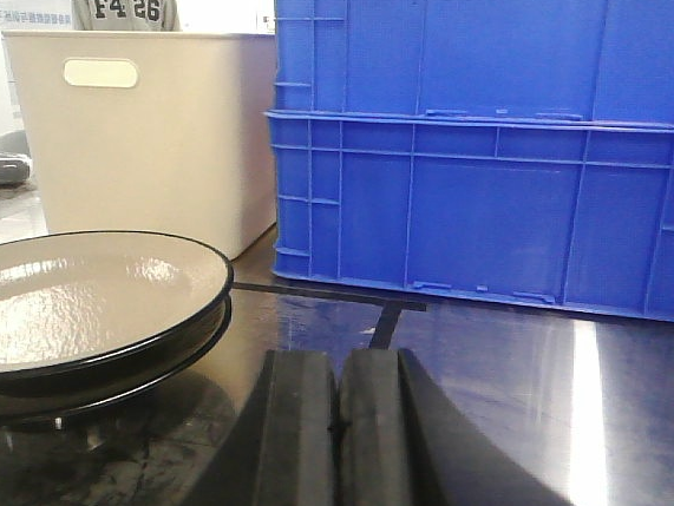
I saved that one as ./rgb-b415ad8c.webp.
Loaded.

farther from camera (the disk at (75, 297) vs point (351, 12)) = point (351, 12)
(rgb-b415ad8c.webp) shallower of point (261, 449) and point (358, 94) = point (261, 449)
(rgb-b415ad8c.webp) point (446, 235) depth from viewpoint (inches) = 21.1
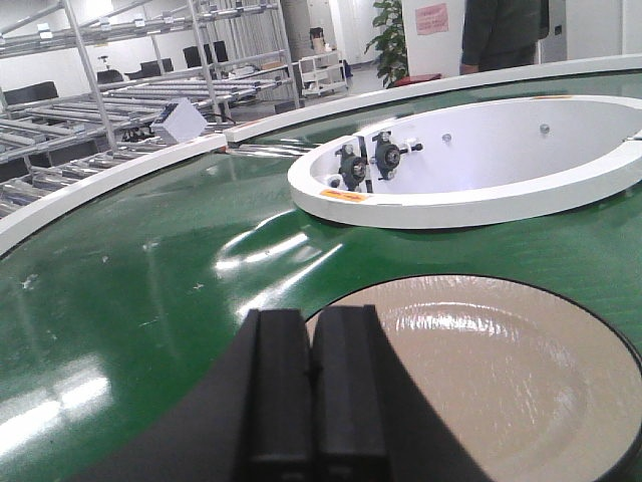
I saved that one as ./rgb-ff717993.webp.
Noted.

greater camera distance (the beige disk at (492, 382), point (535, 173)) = point (535, 173)
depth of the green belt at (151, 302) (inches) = 22.4
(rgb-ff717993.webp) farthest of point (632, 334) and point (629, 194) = point (629, 194)
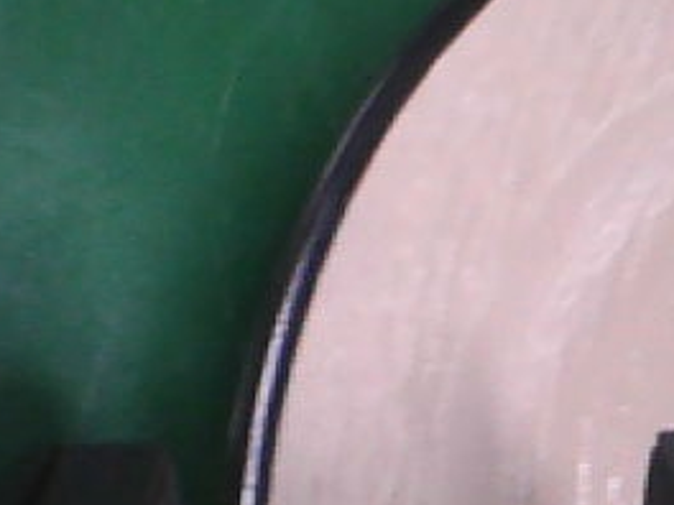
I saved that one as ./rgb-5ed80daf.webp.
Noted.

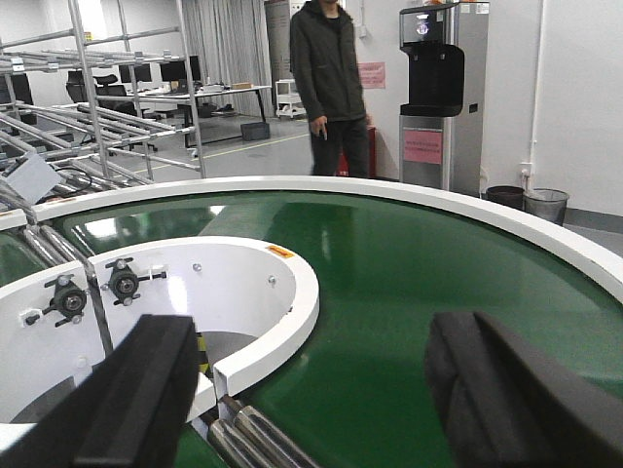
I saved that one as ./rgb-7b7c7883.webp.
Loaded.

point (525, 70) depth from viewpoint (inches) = 111.8
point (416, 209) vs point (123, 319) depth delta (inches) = 8.9
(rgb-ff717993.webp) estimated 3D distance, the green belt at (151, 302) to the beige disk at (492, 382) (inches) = 15.3
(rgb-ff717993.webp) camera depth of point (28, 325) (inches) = 22.8
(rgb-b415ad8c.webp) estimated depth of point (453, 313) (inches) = 20.6
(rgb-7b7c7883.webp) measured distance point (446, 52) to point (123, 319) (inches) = 95.6
